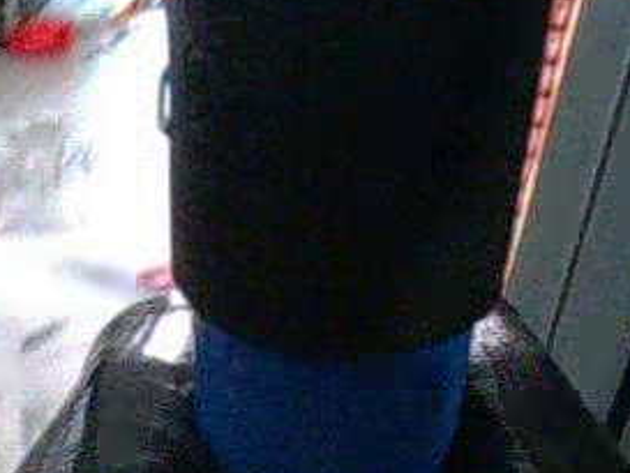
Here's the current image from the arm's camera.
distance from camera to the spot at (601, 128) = 23.8 inches
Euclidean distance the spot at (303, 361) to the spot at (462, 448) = 0.7 inches
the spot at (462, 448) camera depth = 2.8 inches
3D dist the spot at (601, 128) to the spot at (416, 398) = 22.6 inches
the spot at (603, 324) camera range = 26.1 inches
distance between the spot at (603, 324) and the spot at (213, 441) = 24.9 inches
